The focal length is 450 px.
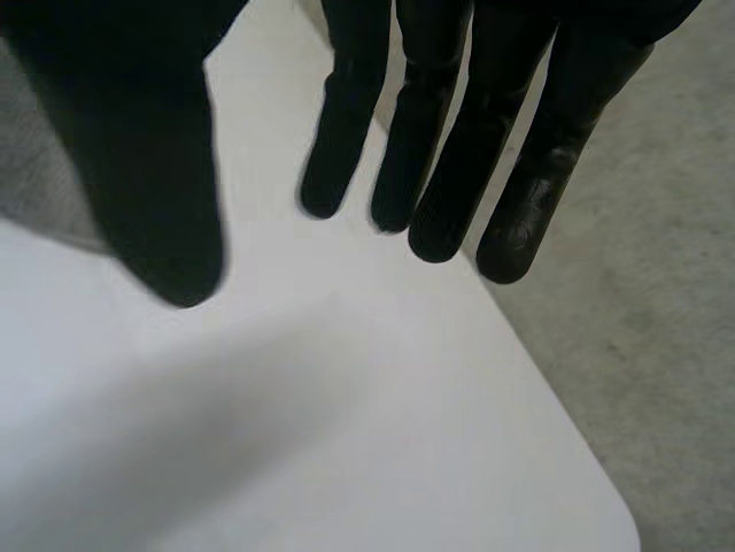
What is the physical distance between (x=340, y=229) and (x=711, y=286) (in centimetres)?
45.7

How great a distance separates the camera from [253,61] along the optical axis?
60.5 cm

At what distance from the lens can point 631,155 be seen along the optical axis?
0.576m

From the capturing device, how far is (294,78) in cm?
65.8

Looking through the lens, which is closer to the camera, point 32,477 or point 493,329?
point 32,477

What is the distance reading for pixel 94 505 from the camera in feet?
0.755

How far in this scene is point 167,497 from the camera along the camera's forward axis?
0.254 metres

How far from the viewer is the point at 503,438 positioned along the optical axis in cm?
51.4

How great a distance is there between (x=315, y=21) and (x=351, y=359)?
2.260ft

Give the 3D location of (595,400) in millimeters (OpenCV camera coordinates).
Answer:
(333, 184, 645)

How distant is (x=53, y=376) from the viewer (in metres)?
0.250

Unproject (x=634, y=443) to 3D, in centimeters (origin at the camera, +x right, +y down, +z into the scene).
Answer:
(37.6, 23.7, 62.2)

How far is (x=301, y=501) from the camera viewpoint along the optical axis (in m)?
0.306

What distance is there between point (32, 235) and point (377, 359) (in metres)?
0.293

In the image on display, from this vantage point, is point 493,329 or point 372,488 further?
point 493,329

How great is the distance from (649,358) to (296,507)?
1.703ft

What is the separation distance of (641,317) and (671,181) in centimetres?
17.8

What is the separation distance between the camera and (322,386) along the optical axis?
0.375 metres

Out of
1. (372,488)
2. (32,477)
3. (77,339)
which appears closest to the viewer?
(32,477)

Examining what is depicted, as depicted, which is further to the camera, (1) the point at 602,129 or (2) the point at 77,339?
(1) the point at 602,129

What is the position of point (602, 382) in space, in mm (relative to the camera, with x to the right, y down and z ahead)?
(338, 156, 636)

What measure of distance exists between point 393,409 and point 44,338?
0.279 m

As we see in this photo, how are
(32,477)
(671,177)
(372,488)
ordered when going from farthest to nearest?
(671,177) > (372,488) > (32,477)
